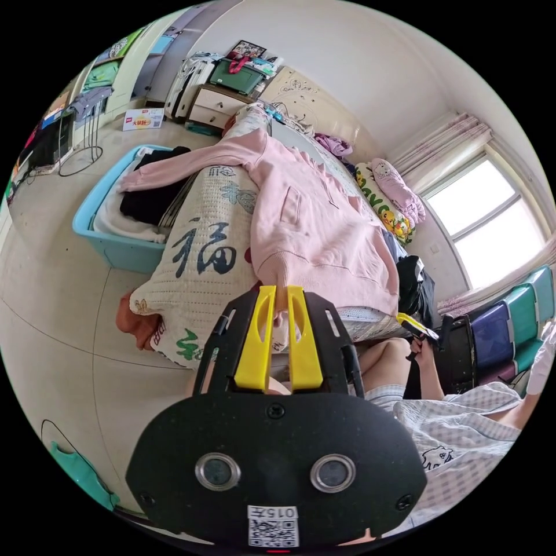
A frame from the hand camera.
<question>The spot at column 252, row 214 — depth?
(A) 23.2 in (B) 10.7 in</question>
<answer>(B)</answer>
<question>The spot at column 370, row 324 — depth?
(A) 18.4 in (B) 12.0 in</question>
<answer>(A)</answer>
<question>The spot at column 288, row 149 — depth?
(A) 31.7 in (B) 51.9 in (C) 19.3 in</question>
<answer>(C)</answer>
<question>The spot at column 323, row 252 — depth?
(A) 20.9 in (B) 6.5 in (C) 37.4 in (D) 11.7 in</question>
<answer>(D)</answer>
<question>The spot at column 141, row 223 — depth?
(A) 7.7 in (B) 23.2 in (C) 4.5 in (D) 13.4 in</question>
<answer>(D)</answer>
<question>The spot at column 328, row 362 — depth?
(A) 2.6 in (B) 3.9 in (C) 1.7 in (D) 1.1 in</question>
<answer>(A)</answer>
